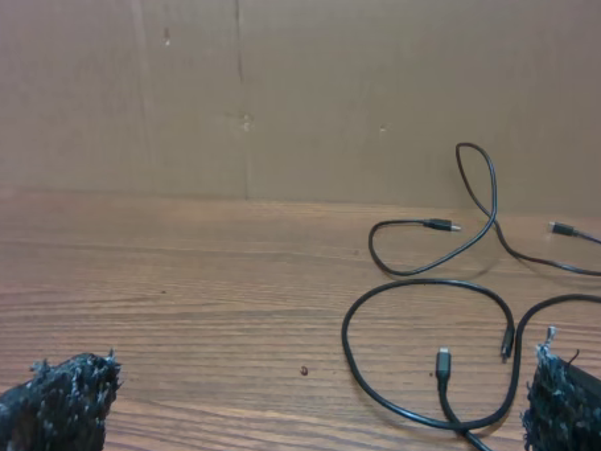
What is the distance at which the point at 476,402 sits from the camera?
30.6 centimetres

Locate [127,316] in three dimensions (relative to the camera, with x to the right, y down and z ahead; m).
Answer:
(-0.160, 0.085, 0.408)

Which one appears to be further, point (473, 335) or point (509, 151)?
point (509, 151)

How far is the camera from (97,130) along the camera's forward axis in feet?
2.128

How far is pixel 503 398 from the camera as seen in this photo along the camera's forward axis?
308 mm

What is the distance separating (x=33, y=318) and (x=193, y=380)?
183 mm

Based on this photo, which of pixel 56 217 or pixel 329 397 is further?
pixel 56 217

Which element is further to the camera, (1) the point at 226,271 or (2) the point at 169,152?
(2) the point at 169,152

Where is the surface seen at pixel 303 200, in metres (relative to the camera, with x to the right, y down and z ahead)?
(0.005, -0.038, 0.645)

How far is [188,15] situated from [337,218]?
0.330 m

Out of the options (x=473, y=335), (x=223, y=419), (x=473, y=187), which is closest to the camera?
(x=223, y=419)

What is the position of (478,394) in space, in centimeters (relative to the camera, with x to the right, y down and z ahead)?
(13.3, 12.6, 31.2)

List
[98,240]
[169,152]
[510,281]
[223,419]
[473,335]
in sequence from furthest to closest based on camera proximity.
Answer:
1. [169,152]
2. [98,240]
3. [510,281]
4. [473,335]
5. [223,419]

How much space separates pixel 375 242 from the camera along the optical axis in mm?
525

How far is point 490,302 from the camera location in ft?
1.351

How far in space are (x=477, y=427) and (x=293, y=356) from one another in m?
0.147

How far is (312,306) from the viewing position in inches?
16.37

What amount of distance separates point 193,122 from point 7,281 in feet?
0.986

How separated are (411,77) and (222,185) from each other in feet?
1.025

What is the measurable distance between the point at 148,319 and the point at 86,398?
335 mm

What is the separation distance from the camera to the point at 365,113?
577 mm

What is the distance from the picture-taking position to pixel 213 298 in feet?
1.416

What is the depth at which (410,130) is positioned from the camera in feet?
1.893
